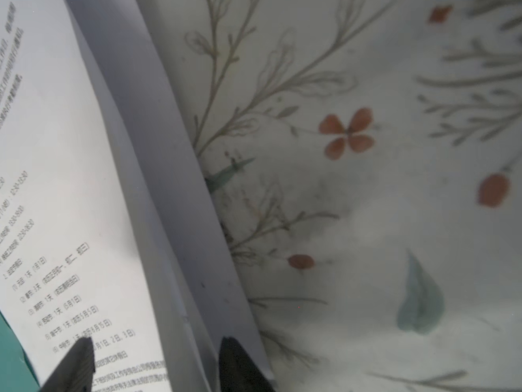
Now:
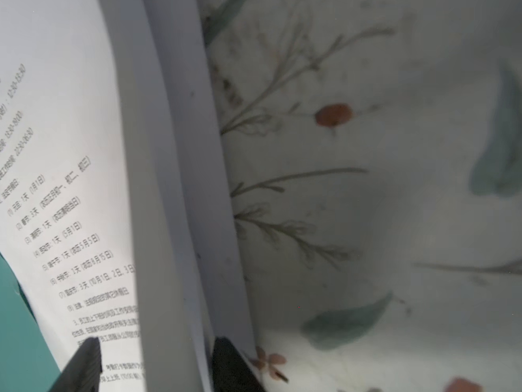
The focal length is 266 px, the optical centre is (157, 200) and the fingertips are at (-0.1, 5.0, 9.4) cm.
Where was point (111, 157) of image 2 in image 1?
[110, 245]
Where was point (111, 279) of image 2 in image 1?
[110, 345]
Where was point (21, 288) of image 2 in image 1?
[26, 356]
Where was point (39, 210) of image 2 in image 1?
[42, 285]
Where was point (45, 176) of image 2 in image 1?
[46, 258]
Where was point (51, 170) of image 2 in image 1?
[52, 253]
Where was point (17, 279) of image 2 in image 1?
[22, 348]
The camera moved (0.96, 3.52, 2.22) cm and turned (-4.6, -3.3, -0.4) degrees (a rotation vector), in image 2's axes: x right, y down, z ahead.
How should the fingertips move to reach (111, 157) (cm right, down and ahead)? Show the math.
In image 1: (110, 245)
Lens distortion: small, but non-square pixels can throw off triangulation
Depth ~ 10.9 cm
Right of the camera = (x - centre x) * depth / focal length = (111 - 157) * 10.9 / 266 = -1.9 cm
Down from the camera = (y - centre y) * depth / focal length = (157 - 200) * 10.9 / 266 = -1.8 cm
From the fingertips = (right, down, depth) - fingertips = (-1.9, -1.8, 10.9) - (-0.1, 5.0, 9.4) = (-1.8, -6.8, 1.5) cm
If I closed now, would that point be between the fingertips? no
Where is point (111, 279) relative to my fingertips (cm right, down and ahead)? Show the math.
In image 1: (110, 345)
Lens distortion: small, but non-square pixels can throw off triangulation
Depth ~ 13.8 cm
Right of the camera ~ -2.4 cm
Down from the camera ~ 3.8 cm
From the fingertips = (right, down, depth) - fingertips = (-2.4, 3.8, 13.8) - (-0.1, 5.0, 9.4) = (-2.3, -1.2, 4.4) cm
If I closed now, would that point be between the fingertips? no
